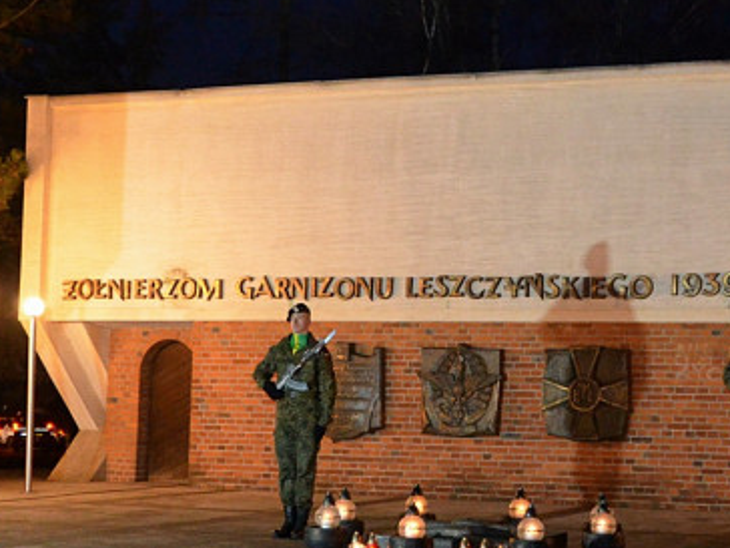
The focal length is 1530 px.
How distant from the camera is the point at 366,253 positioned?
17616 mm

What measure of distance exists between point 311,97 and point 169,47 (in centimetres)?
1164

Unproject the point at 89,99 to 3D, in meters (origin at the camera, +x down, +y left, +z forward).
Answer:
(-2.14, 3.38, 19.35)

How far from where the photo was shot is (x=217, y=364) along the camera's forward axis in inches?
728

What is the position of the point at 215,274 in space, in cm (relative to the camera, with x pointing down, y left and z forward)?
(1, 175, 1835)

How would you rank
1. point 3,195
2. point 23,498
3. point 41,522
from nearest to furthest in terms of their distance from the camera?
1. point 41,522
2. point 23,498
3. point 3,195

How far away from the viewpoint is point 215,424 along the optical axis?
1852cm

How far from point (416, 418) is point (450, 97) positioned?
12.0 feet

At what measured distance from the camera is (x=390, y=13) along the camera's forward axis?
26.6 meters

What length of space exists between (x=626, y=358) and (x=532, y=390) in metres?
1.16

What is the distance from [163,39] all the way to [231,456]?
1254cm

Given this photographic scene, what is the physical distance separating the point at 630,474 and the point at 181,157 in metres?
6.59

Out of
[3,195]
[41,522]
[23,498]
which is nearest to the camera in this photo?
[41,522]

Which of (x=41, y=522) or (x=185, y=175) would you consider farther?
(x=185, y=175)

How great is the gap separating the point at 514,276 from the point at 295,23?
11638 millimetres

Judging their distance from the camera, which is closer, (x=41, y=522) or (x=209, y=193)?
(x=41, y=522)

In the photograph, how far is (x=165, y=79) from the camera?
1168 inches

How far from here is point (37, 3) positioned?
923 inches

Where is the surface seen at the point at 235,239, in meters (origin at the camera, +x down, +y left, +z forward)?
(-0.40, 1.51, 18.29)

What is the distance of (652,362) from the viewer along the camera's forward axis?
16221 millimetres

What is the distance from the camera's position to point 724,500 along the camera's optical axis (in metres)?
15.7

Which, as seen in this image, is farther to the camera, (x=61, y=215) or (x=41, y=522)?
(x=61, y=215)

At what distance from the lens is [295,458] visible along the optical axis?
476 inches
